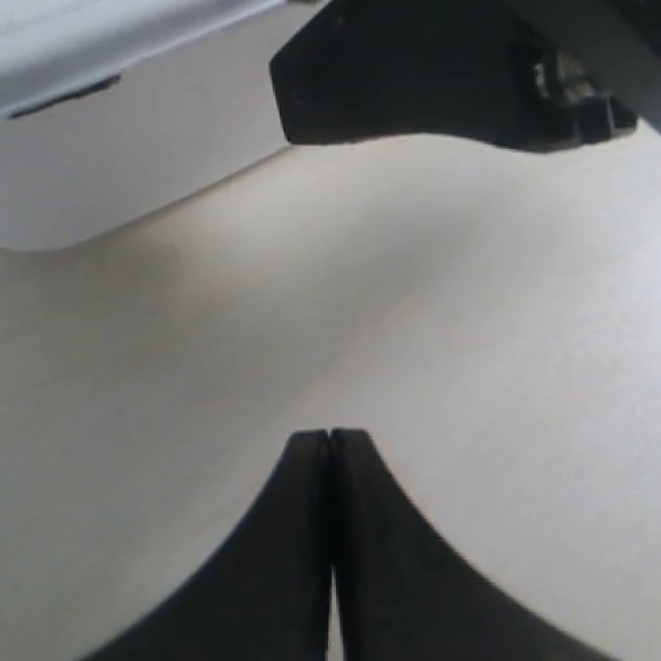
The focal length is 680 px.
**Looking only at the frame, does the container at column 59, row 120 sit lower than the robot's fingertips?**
Nope.

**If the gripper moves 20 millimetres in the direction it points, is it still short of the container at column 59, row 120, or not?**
Yep.

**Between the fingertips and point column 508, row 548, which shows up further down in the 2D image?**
Point column 508, row 548.

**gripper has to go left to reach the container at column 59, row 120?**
Yep.

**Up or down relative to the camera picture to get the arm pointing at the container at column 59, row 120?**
Up.

